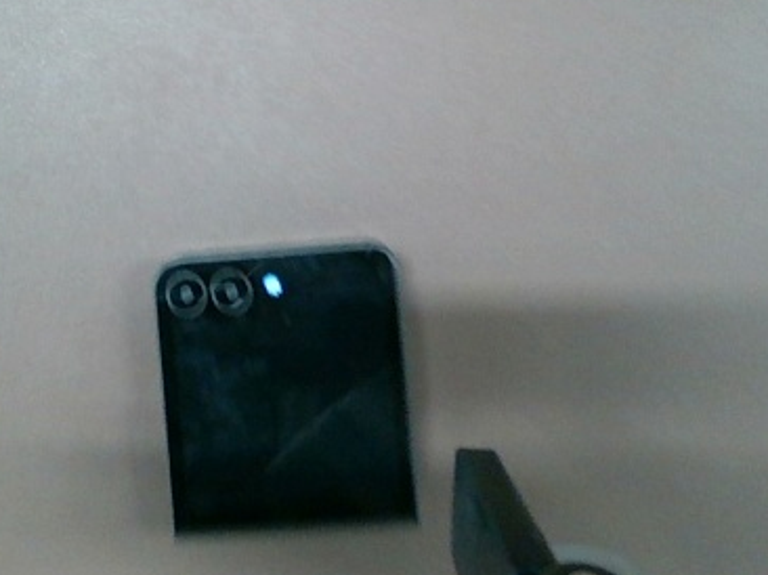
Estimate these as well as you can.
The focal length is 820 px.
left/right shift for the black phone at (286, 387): right: 1.5 cm
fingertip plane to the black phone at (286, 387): 7.3 cm
